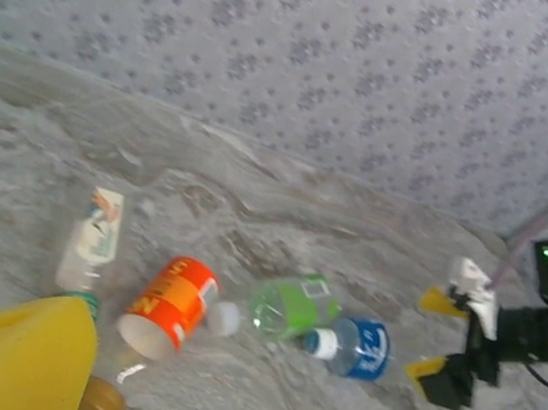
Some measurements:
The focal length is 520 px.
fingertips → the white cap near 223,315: 443 millimeters
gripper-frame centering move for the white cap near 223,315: left: 119 millimeters and down: 301 millimeters
